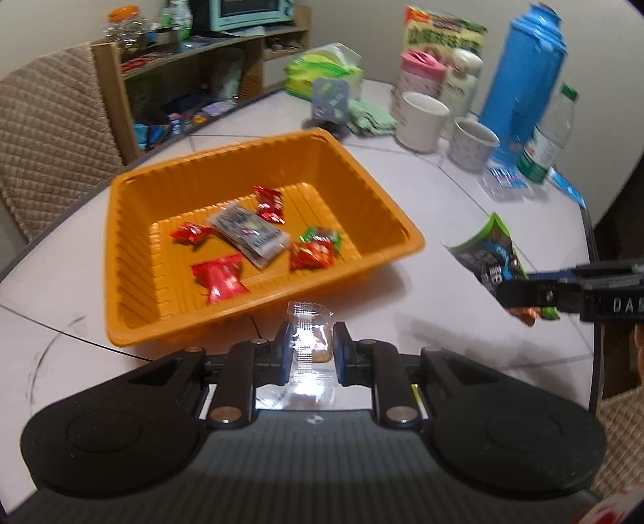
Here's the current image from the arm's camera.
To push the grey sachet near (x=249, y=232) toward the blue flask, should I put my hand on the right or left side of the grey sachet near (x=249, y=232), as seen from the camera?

left

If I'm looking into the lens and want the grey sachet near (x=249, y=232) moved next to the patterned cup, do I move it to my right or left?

left

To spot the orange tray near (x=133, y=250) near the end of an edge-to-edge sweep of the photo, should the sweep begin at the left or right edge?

right

